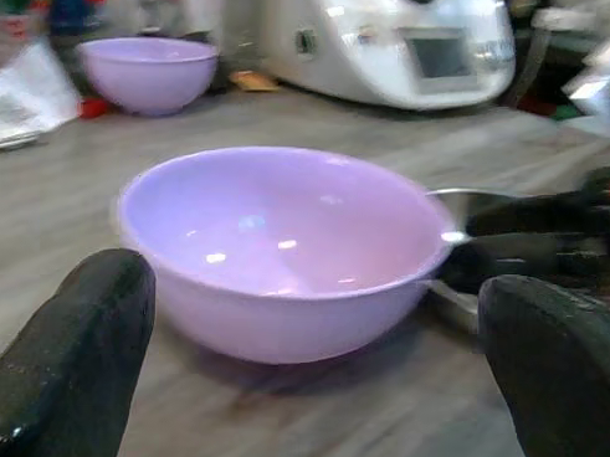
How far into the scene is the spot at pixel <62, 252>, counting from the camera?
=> 28.7 cm
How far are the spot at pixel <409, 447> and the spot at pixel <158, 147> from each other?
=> 35.1 cm
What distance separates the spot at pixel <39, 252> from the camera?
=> 28.5 cm
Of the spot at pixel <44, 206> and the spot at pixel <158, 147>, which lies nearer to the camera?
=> The spot at pixel <44, 206>
